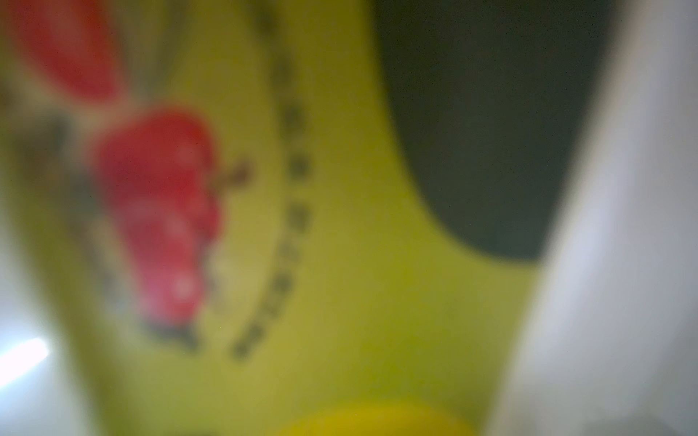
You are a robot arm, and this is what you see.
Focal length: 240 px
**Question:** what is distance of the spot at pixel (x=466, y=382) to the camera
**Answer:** 2.5 inches.

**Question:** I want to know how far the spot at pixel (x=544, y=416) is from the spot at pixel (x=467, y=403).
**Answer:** 0.7 inches.

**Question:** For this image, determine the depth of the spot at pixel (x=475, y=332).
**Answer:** 2.4 inches.

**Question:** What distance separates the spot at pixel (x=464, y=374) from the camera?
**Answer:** 2.4 inches.

